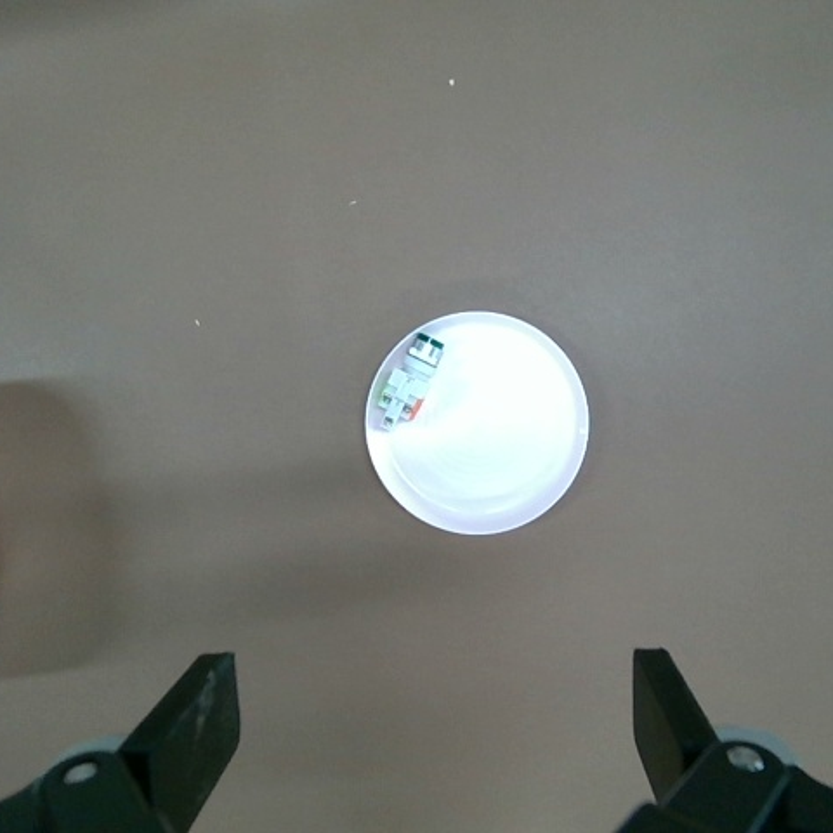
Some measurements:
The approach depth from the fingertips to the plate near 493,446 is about 16.1 in.
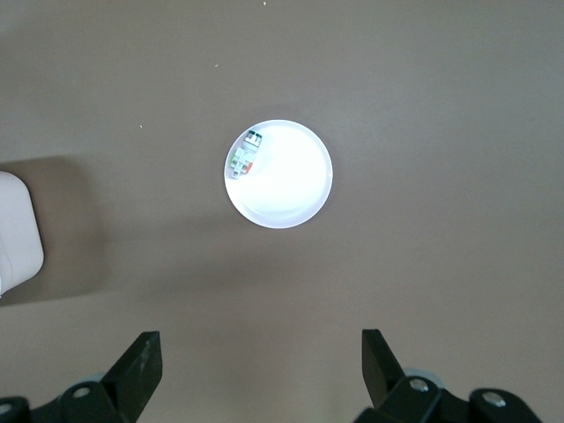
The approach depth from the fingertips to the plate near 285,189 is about 17.5 in.
